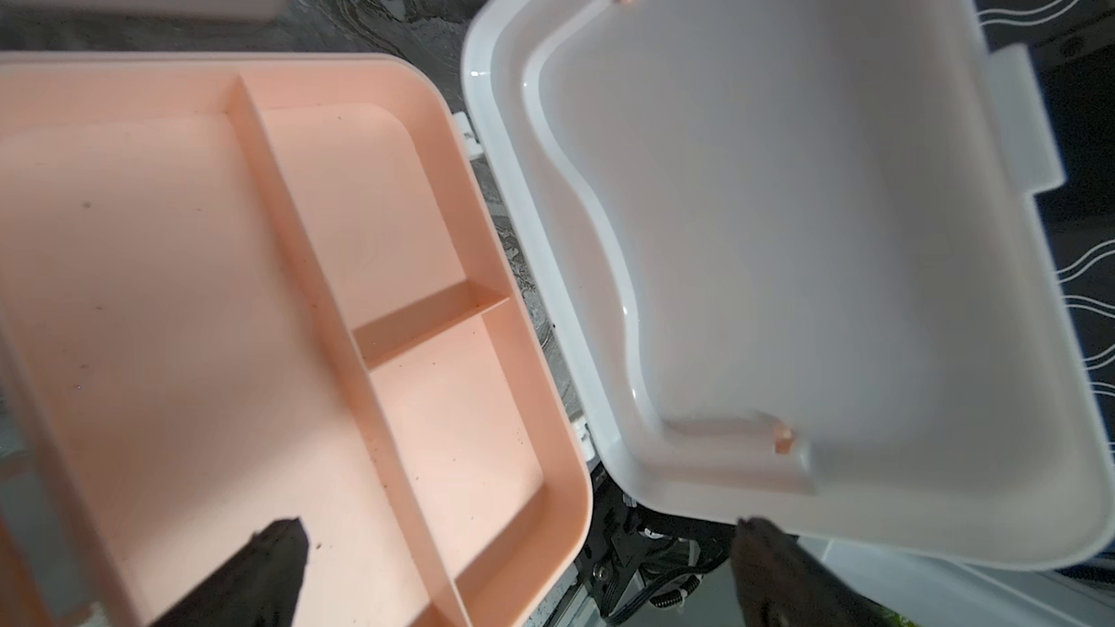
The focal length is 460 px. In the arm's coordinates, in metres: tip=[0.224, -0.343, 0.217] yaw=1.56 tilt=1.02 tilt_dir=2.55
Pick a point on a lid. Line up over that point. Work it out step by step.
Lid: at (775, 157)
Going straight down, the gripper lands at: (343, 513)
Error right in the picture ≈ 0.076 m
Error up in the picture ≈ 0.104 m
Picture right, in the arm's axes = (cos(yaw), sin(yaw)) = (cos(1.56), sin(1.56)) = (0.011, 1.000)
Picture up, in the arm's axes = (-sin(yaw), cos(yaw)) = (-1.000, 0.011)
Move = error right × picture right + error up × picture up = 0.076 × (0.011, 1.000) + 0.104 × (-1.000, 0.011) = (-0.103, 0.077) m
Target = tip + move = (0.224, -0.343) + (-0.103, 0.077) = (0.121, -0.266) m
Distance to move = √((-0.103)² + 0.077²) = 0.129 m
Lined up already (within 0.02 m)? 0.129 ≥ 0.02, so no
